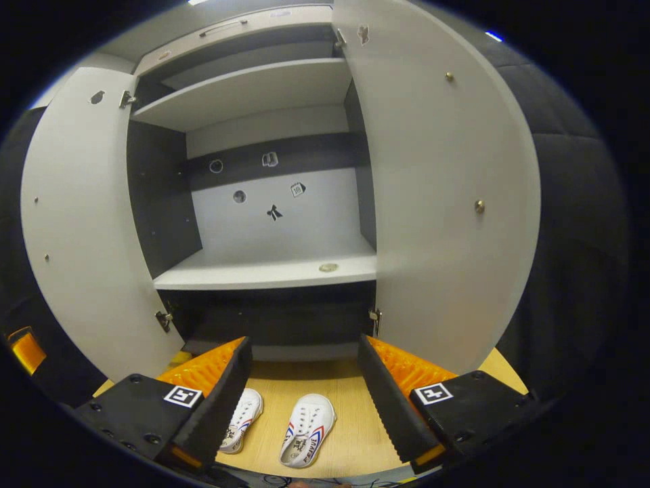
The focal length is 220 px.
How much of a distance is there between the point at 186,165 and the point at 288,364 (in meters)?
0.73

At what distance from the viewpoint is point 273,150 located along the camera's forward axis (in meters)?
0.54

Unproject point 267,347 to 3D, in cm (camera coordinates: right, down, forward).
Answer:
(-12.5, 26.5, 41.4)

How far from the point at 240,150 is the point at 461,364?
0.69 meters

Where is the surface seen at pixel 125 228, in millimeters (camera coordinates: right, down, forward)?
(-388, -40, 279)

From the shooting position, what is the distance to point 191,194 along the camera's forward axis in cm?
55.7

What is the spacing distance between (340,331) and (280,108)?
2.276 ft

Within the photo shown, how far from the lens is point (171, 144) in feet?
1.41

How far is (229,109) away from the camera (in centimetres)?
41.6

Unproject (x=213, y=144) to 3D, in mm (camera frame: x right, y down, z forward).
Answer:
(-330, -351, 518)

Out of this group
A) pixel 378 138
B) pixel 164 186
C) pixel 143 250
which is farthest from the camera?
pixel 164 186

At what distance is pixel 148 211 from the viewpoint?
1.173 ft

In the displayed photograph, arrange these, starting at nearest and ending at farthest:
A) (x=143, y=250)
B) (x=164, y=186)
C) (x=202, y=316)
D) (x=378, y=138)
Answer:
1. (x=378, y=138)
2. (x=143, y=250)
3. (x=164, y=186)
4. (x=202, y=316)

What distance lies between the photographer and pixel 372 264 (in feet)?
1.24

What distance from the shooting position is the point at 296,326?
494mm

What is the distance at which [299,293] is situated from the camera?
643 mm

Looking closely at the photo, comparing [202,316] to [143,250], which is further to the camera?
[202,316]

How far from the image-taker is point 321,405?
322 millimetres

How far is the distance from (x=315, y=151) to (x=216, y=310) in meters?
0.61

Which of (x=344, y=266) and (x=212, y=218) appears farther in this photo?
(x=212, y=218)

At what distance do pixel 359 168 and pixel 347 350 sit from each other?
1.583 ft

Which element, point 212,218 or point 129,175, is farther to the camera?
point 212,218

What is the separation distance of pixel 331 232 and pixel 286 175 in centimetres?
22.8
